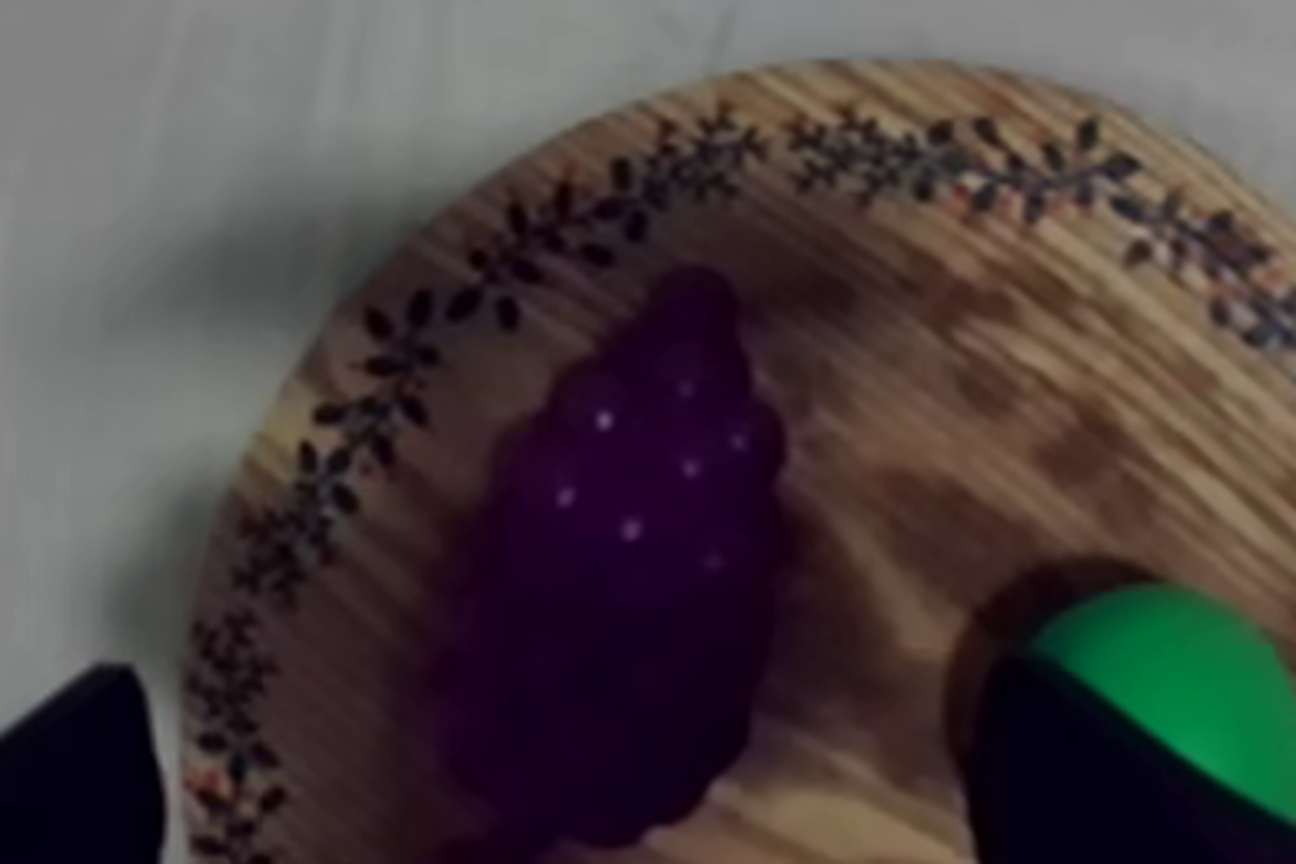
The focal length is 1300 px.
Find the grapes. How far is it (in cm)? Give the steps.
Pixel: (613, 576)
Edges: (590, 845), (632, 318)
Size in pixels = sqrt((632 - 590)^2 + (845 - 318)^2) = 529 px
Real size: about 10.4 cm
Depth = focal length * real size / size in pixels = 1300 * 10.4 / 529 = 25.6 cm
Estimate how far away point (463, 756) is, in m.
0.24
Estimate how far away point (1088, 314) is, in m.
0.27
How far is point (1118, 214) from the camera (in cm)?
26.6
